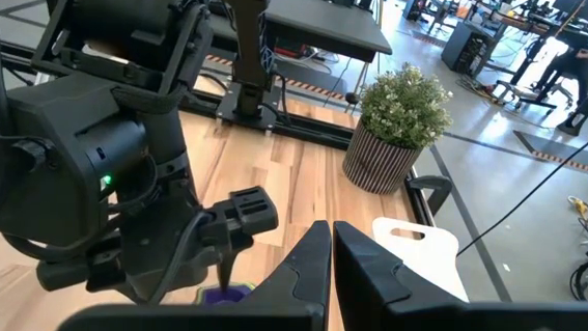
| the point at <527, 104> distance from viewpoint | 168.0 in. |
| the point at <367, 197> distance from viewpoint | 25.9 in. |
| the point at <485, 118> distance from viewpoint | 143.0 in. |
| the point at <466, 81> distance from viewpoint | 177.4 in. |
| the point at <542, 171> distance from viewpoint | 115.6 in. |
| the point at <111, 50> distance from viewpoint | 8.3 in. |
